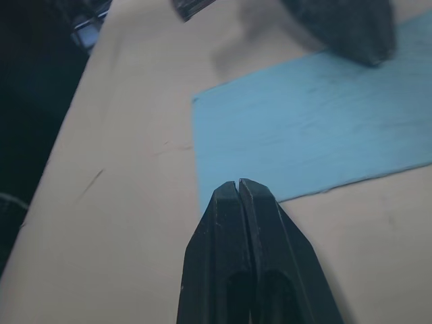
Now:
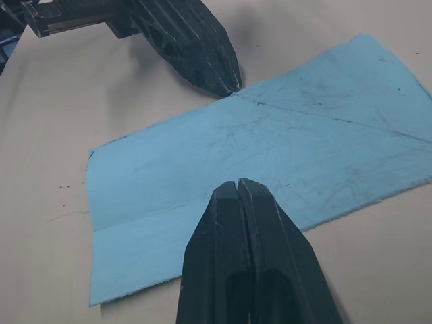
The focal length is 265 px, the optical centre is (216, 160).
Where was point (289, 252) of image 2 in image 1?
on the gripper
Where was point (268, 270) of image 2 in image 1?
on the gripper
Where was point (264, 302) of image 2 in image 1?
on the gripper
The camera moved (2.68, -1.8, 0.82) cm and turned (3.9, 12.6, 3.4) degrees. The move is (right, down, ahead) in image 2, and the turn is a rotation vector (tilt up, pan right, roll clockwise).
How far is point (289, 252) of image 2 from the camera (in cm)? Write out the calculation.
Match in image 1: it moves with the camera, so can't triangulate
Depth ≈ 6.3 cm
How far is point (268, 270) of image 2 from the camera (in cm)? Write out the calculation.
Match in image 1: it moves with the camera, so can't triangulate
Depth ≈ 5.8 cm
